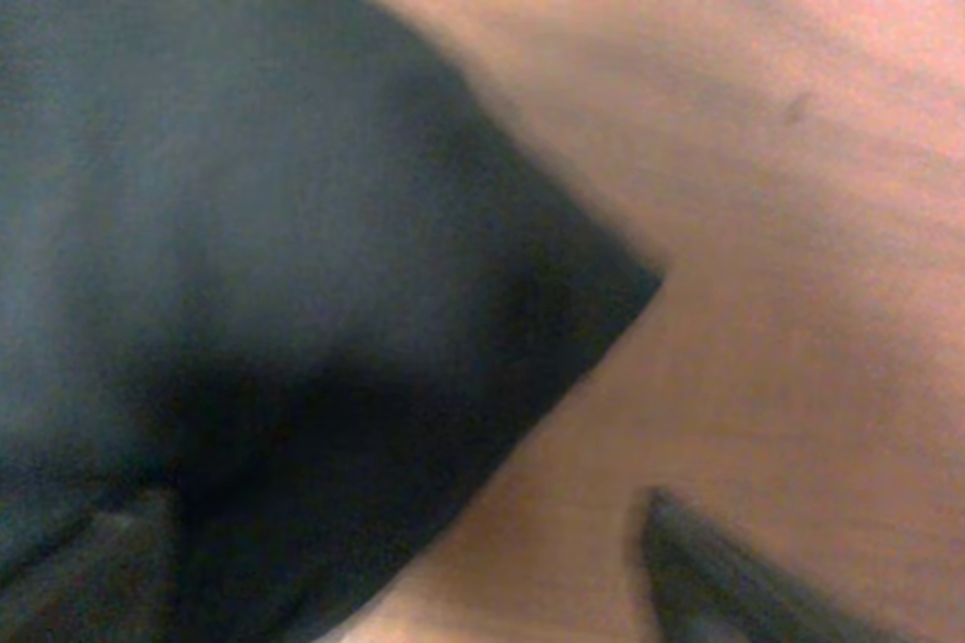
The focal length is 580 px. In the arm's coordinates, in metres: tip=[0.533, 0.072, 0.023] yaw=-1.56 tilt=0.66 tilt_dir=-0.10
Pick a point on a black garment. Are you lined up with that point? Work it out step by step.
Black garment: at (224, 279)
Spot straight below the gripper: (392, 513)
Gap right in the picture ≈ -0.038 m
Gap up in the picture ≈ 0.049 m
Picture right, in the arm's axes = (cos(yaw), sin(yaw)) = (cos(-1.56), sin(-1.56)) = (0.011, -1.000)
Picture up, in the arm's axes = (-sin(yaw), cos(yaw)) = (1.000, 0.011)
Move = gap right × picture right + gap up × picture up = -0.038 × (0.011, -1.000) + 0.049 × (1.000, 0.011) = (0.049, 0.039) m
Target = tip + move = (0.533, 0.072) + (0.049, 0.039) = (0.582, 0.111) m
Distance to move = √(0.049² + 0.039²) = 0.063 m
Lined up (within 0.02 m)? 0.063 ≥ 0.02, so no
